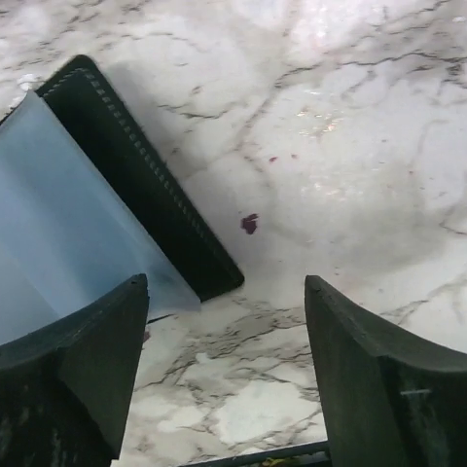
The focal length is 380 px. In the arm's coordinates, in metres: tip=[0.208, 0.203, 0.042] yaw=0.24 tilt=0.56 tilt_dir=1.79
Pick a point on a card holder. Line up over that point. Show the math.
Card holder: pixel (79, 94)
Where the gripper would land: (228, 265)
Error right in the image ≈ -0.053 m
Error up in the image ≈ 0.073 m
Image right, in the arm's axes = (cos(yaw), sin(yaw)) = (cos(0.24), sin(0.24)) = (0.971, 0.238)
Image up, in the arm's axes = (-sin(yaw), cos(yaw)) = (-0.238, 0.971)
Move = error right * image right + error up * image up = -0.053 * (0.971, 0.238) + 0.073 * (-0.238, 0.971) = (-0.069, 0.058) m
New position = tip + move = (0.208, 0.203) + (-0.069, 0.058) = (0.139, 0.261) m
Length of the move = sqrt((-0.069)^2 + 0.058^2) = 0.090 m
Lined up before the move (within 0.02 m)? 0.090 >= 0.02, so no
